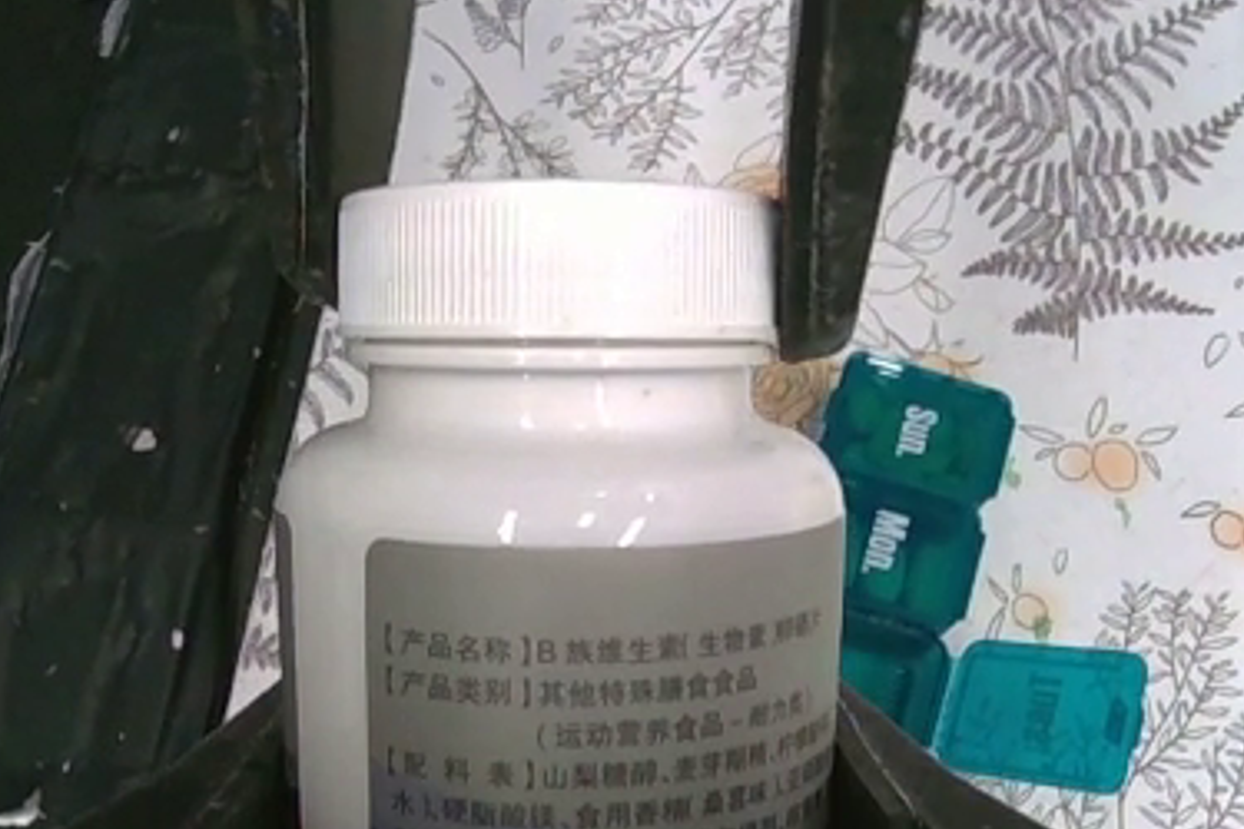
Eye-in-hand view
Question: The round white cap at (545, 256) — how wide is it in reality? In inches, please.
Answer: Around 0.4 in.

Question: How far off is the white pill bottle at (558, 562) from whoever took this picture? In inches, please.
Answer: Around 3.7 in.

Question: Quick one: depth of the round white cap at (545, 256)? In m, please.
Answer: Around 0.094 m.

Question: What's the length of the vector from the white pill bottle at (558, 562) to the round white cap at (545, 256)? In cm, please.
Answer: Around 2.2 cm.

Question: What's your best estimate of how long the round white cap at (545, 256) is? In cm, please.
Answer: Around 3.4 cm.

